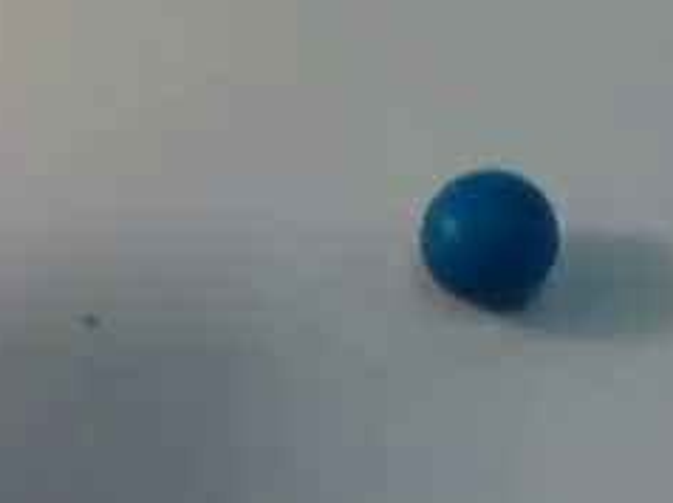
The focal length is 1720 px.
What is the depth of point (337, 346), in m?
0.54
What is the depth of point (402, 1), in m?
0.64
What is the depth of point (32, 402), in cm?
52.7
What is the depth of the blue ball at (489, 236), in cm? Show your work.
True span: about 4.1 cm
Opposite edges: (459, 298), (520, 176)
Apparent span = sqrt((520 - 459)^2 + (298 - 176)^2) = 136 px
Distance from the camera = focal length * true span / apparent span = 1720 * 4.1 / 136 = 51.9 cm
